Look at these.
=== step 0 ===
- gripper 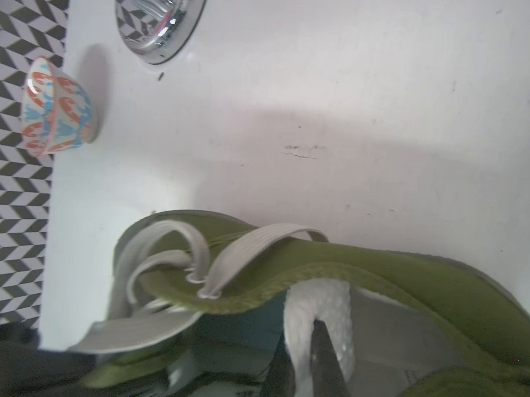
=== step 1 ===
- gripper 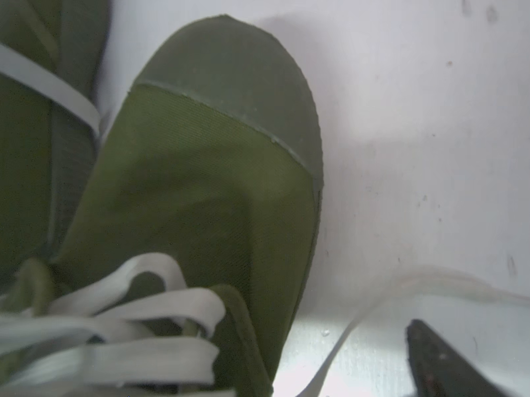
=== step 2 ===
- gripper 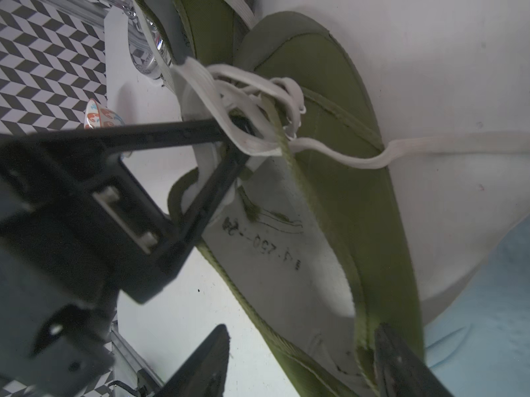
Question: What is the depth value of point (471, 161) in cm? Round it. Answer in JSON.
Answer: {"value_cm": 11}

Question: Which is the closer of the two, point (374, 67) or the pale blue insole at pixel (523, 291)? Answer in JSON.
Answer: {"value": "pale blue insole at pixel (523, 291)"}

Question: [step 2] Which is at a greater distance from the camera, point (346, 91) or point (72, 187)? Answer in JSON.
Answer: {"value": "point (346, 91)"}

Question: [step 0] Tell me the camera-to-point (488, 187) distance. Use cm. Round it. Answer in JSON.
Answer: {"value_cm": 11}

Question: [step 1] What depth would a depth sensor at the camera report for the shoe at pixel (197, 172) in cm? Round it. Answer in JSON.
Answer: {"value_cm": 11}

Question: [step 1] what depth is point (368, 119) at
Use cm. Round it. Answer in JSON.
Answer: {"value_cm": 12}

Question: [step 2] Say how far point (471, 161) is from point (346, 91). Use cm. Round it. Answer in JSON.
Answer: {"value_cm": 8}

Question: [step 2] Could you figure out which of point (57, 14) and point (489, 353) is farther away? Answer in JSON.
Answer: {"value": "point (57, 14)"}

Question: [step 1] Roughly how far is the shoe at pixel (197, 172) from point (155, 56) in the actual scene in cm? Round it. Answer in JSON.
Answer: {"value_cm": 6}

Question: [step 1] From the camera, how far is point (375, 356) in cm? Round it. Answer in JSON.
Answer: {"value_cm": 11}

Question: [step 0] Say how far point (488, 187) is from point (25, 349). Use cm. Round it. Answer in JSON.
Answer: {"value_cm": 21}

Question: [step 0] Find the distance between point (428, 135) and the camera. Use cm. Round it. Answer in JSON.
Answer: {"value_cm": 13}

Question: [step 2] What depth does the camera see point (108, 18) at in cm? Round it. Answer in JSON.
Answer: {"value_cm": 57}

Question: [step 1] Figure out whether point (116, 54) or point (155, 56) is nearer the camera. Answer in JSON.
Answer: {"value": "point (155, 56)"}

